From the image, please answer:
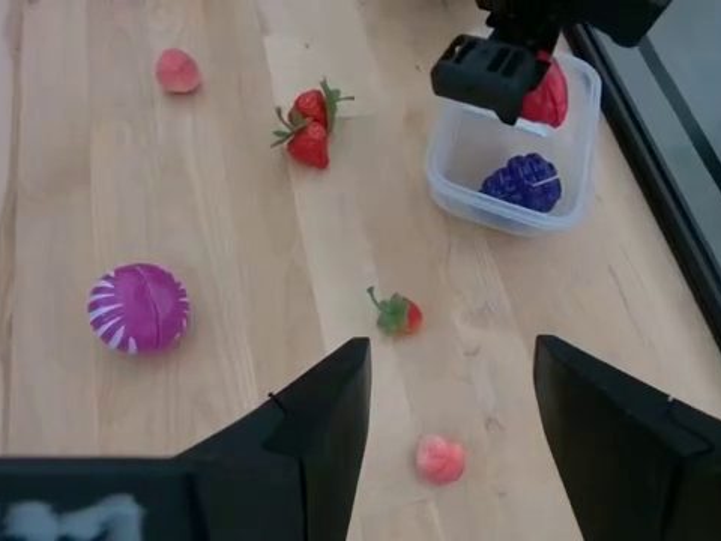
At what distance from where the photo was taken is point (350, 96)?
1.383 feet

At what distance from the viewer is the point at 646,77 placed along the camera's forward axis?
5.604ft

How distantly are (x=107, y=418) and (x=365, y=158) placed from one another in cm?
25.6

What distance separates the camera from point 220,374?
1.047 feet

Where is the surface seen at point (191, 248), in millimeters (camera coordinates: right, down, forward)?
(-117, -15, 353)

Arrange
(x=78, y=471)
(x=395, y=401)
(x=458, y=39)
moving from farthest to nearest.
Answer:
1. (x=395, y=401)
2. (x=458, y=39)
3. (x=78, y=471)

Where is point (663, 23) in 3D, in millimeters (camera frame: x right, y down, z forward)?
(1226, -1004, 1853)

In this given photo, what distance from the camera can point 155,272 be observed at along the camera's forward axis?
30.6 cm

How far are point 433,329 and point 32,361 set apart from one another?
0.254 metres

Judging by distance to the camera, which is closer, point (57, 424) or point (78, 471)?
point (78, 471)

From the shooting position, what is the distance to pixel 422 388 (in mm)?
325

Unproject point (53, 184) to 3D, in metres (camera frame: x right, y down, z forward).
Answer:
(-0.217, -0.061, 0.365)

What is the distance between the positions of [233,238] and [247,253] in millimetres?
15

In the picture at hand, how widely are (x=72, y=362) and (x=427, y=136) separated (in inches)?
12.07

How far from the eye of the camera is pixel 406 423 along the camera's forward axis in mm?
315

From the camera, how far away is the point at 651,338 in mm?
353

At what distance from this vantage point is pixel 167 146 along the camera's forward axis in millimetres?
386

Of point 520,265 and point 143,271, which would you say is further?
point 520,265

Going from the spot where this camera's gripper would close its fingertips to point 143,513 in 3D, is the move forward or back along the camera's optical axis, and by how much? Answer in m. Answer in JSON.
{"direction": "back", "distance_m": 0.071}

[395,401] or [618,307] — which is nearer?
[395,401]

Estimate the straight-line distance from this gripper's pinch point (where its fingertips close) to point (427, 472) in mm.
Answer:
214

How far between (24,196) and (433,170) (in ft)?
0.938

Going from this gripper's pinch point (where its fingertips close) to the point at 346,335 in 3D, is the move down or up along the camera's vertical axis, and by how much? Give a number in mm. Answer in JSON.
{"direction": "down", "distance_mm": 26}

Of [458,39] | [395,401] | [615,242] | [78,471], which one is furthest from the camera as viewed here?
[615,242]

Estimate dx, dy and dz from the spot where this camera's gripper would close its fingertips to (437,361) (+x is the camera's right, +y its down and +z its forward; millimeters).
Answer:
(33, 44, 226)

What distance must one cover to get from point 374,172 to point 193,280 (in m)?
0.160

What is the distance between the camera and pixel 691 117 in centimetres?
164.9
